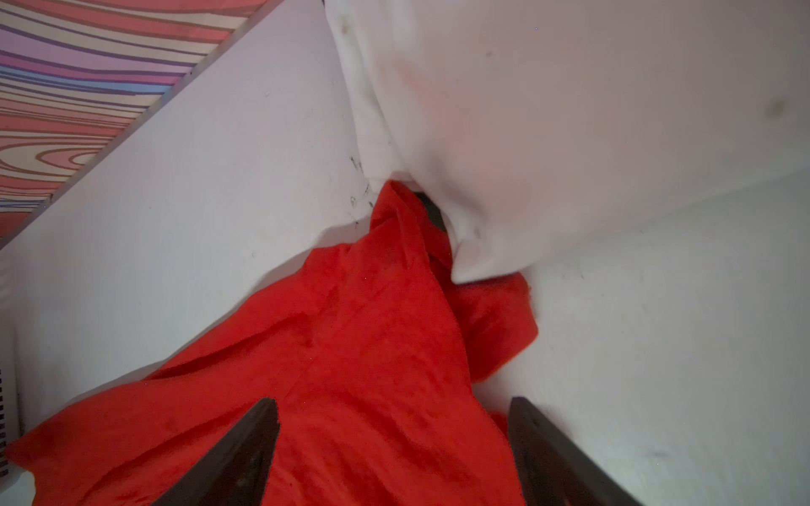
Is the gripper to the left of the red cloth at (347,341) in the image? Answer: No
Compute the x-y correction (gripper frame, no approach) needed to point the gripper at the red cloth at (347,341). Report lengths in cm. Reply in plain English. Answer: In the tool frame, pointing the fingers straight at the red cloth at (347,341) calls for a shift of 2.8 centimeters to the left and 5.2 centimeters down.
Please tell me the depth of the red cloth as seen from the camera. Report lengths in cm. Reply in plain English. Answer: The z-distance from the camera to the red cloth is 19.5 centimeters.
